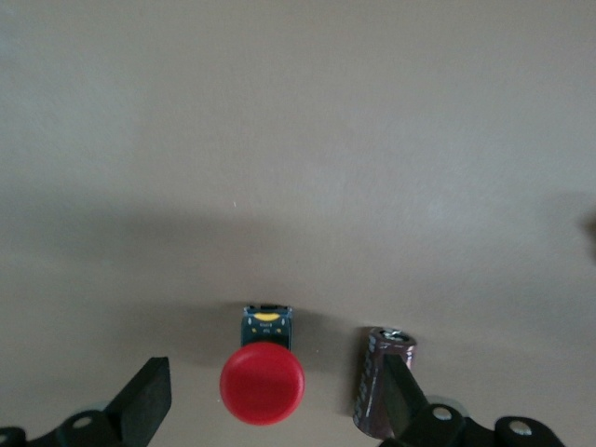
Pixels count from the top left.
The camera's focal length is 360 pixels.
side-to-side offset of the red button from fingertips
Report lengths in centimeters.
left by 0.7 centimetres

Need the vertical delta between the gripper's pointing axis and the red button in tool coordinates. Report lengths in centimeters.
down by 0.6 centimetres

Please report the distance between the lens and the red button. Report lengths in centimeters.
approximately 16.1 centimetres

